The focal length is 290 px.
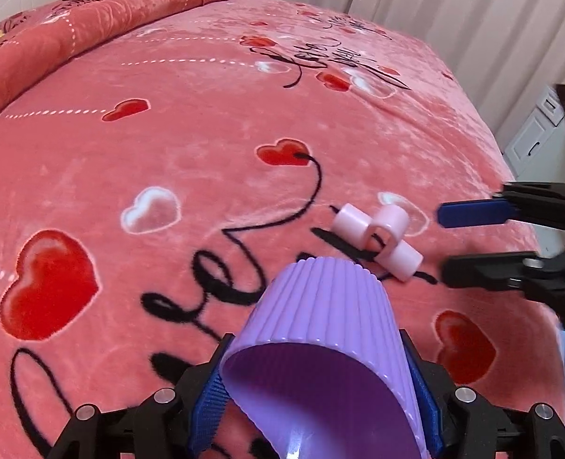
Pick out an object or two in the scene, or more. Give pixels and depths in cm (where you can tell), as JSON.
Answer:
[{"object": "ribbed purple silicone cup", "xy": [330, 370]}, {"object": "pink heart-print bed blanket", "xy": [151, 135], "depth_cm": 26.1}]

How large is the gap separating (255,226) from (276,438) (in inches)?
5.48

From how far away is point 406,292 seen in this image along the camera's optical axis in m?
0.19

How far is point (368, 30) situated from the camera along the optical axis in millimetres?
856

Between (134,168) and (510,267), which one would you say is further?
(134,168)

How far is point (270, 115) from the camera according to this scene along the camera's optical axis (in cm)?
30.4

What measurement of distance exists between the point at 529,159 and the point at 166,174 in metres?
1.88

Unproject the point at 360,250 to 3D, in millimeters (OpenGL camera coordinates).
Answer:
(56, -15, -203)

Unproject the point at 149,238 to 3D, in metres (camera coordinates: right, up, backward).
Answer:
(-0.092, -0.004, -0.184)

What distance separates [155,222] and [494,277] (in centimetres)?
20.9

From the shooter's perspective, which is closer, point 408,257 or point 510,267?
point 510,267

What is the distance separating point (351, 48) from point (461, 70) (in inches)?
51.33

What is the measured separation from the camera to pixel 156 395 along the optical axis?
0.07 metres

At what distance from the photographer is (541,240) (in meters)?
1.15

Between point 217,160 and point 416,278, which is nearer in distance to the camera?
point 416,278

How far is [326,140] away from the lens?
11.23 inches

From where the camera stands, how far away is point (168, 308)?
0.15 meters

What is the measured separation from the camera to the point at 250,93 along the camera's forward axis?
1.105 feet
